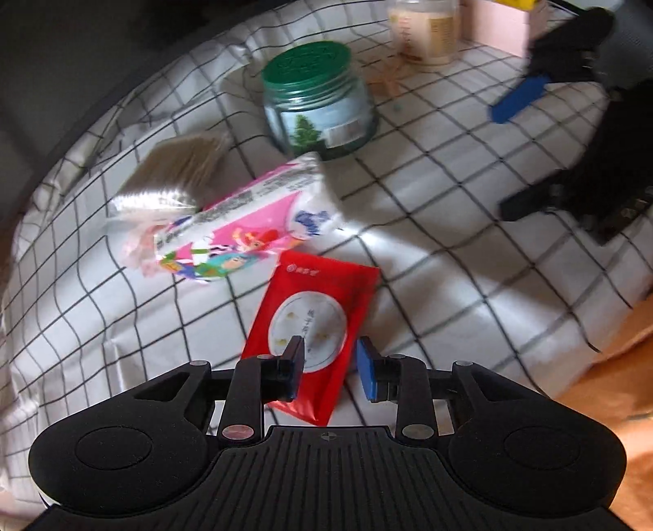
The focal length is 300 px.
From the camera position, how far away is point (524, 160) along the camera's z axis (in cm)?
20.0

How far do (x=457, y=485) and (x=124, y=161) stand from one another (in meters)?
0.339

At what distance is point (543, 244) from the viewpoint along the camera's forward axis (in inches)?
6.63

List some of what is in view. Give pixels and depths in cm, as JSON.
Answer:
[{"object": "checked tablecloth", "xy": [428, 262], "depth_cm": 18.0}, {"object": "green-lidded jar", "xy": [318, 102], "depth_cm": 17.7}]

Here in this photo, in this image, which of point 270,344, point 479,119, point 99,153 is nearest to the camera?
point 270,344

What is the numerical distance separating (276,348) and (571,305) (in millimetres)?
182

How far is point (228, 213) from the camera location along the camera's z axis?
0.154 m

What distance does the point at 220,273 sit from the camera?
19.8 cm

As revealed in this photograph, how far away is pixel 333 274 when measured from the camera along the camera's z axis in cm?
17.0

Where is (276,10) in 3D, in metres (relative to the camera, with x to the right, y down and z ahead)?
(-0.069, -0.348, 0.295)

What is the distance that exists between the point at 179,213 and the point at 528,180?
0.252m

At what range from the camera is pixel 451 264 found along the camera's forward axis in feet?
0.578

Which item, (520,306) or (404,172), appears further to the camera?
(404,172)

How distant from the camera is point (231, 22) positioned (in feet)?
0.809

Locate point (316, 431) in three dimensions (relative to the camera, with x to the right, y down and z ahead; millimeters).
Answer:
(-3, 37, 62)

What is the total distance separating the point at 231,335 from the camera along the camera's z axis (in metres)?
0.189

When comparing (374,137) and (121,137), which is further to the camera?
(121,137)

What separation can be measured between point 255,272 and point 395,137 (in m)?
0.158
